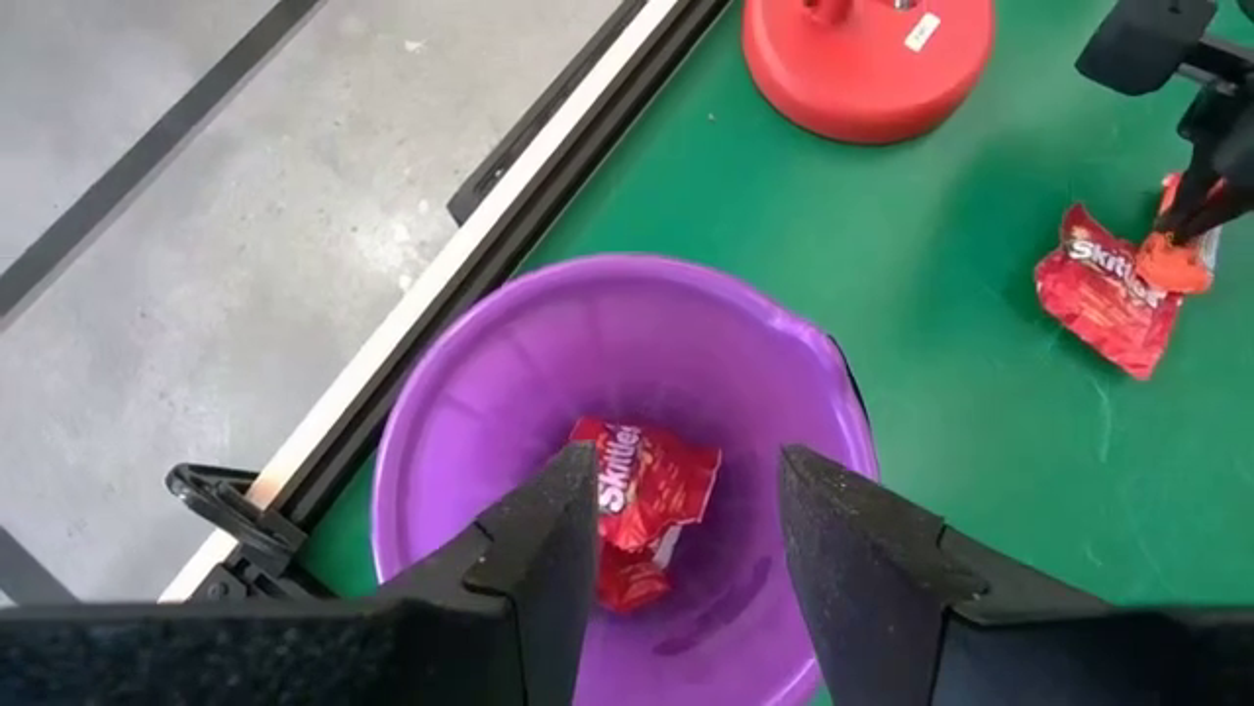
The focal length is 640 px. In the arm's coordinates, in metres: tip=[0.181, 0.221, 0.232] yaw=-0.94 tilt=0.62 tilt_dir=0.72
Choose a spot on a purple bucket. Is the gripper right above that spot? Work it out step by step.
Purple bucket: at (624, 336)
Going straight down, the gripper lands at: (680, 510)
Error right in the picture: about -0.023 m
Error up in the picture: about 0.069 m
Picture right, in the arm's axes = (cos(yaw), sin(yaw)) = (cos(-0.94), sin(-0.94)) = (0.590, -0.808)
Picture up, in the arm's axes = (-sin(yaw), cos(yaw)) = (0.808, 0.590)
Move = error right * picture right + error up * picture up = -0.023 * (0.590, -0.808) + 0.069 * (0.808, 0.590) = (0.042, 0.059) m
New position = tip + move = (0.181, 0.221) + (0.042, 0.059) = (0.223, 0.280) m
Distance to move = sqrt(0.042^2 + 0.059^2) = 0.072 m
Lined up (within 0.02 m)? 0.072 >= 0.02, so no
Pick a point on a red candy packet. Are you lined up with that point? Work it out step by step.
Red candy packet: at (655, 471)
Going straight down, the gripper lands at: (680, 510)
Error right in the picture: about -0.011 m
Error up in the picture: about 0.018 m
Picture right, in the arm's axes = (cos(yaw), sin(yaw)) = (cos(-0.94), sin(-0.94)) = (0.590, -0.808)
Picture up, in the arm's axes = (-sin(yaw), cos(yaw)) = (0.808, 0.590)
Move = error right * picture right + error up * picture up = -0.011 * (0.590, -0.808) + 0.018 * (0.808, 0.590) = (0.008, 0.020) m
New position = tip + move = (0.181, 0.221) + (0.008, 0.020) = (0.189, 0.241) m
Distance to move = sqrt(0.008^2 + 0.020^2) = 0.022 m
Lined up (within 0.02 m)? 0.022 >= 0.02, so no
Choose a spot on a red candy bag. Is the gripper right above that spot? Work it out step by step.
Red candy bag: at (1117, 312)
Going straight down, the gripper lands at: (680, 510)
Error right in the picture: about 0.244 m
Error up in the picture: about 0.107 m
Picture right, in the arm's axes = (cos(yaw), sin(yaw)) = (cos(-0.94), sin(-0.94)) = (0.590, -0.808)
Picture up, in the arm's axes = (-sin(yaw), cos(yaw)) = (0.808, 0.590)
Move = error right * picture right + error up * picture up = 0.244 * (0.590, -0.808) + 0.107 * (0.808, 0.590) = (0.230, -0.134) m
New position = tip + move = (0.181, 0.221) + (0.230, -0.134) = (0.411, 0.087) m
Distance to move = sqrt(0.230^2 + (-0.134)^2) = 0.266 m
Lined up (within 0.02 m)? 0.266 >= 0.02, so no
